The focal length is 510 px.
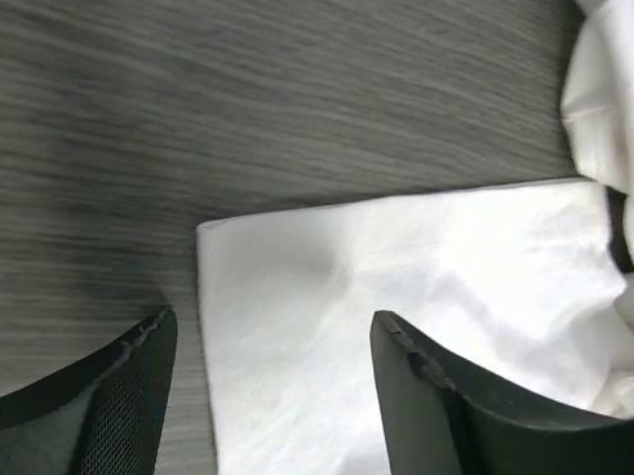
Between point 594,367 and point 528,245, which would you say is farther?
point 594,367

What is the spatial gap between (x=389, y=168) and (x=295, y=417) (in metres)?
0.095

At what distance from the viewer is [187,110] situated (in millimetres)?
133

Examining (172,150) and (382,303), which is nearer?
(172,150)

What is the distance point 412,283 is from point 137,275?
0.101 meters

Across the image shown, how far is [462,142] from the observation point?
0.182m

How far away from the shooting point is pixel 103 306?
137 mm

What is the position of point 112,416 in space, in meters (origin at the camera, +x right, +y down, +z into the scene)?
(-0.036, 0.032, 0.086)

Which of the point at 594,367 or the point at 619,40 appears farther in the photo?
the point at 594,367

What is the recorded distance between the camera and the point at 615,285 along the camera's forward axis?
253mm

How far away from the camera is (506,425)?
0.061m

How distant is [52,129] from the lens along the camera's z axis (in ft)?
0.388

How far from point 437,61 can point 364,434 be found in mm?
142

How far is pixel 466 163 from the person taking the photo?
0.186 meters

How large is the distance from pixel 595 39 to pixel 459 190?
6.9cm

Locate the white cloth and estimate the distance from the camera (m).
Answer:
[416,291], 0.193 m

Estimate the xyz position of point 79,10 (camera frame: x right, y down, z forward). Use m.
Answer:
(-0.054, -0.052, 0.114)

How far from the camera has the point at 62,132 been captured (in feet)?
0.392
